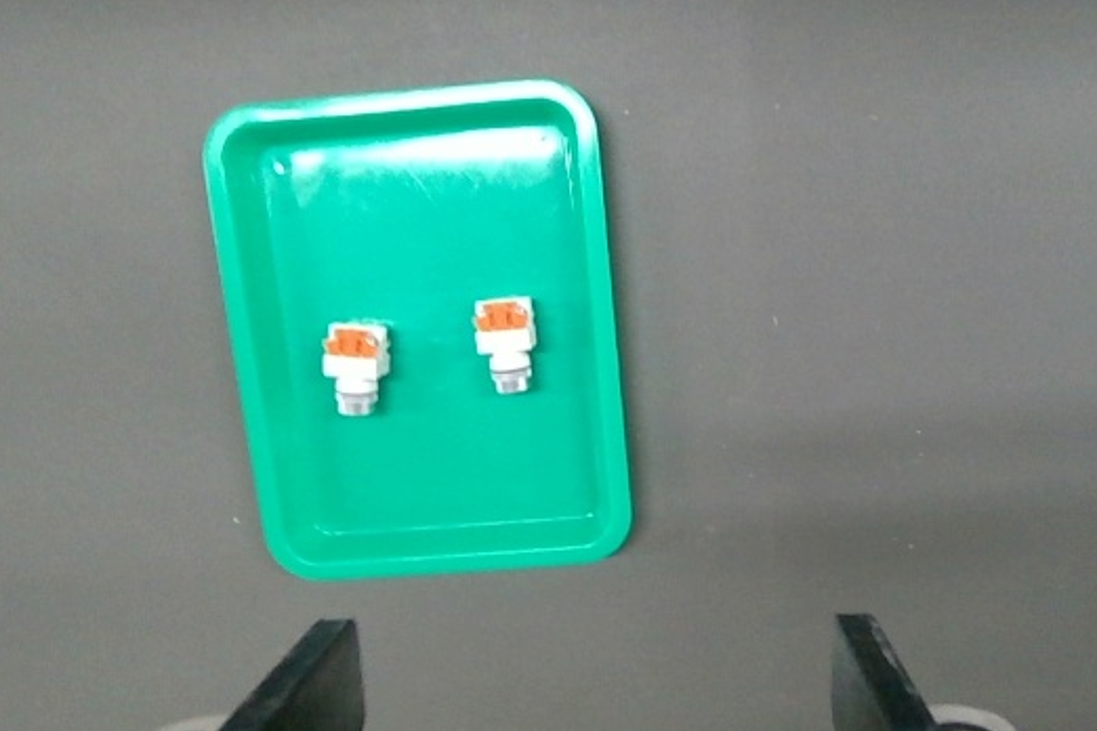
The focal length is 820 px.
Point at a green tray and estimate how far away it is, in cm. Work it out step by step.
Location: (389, 209)
Edge pixels: (397, 94), (439, 571)
Size in the image = √((439 − 397)² + (571 − 94)²) = 479 px
Real size ≈ 33.1 cm
Depth = focal length × real size / size in the image = 820 × 33.1 / 479 = 56.7 cm
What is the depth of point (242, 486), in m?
0.60
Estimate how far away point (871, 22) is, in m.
0.54
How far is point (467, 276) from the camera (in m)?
0.57
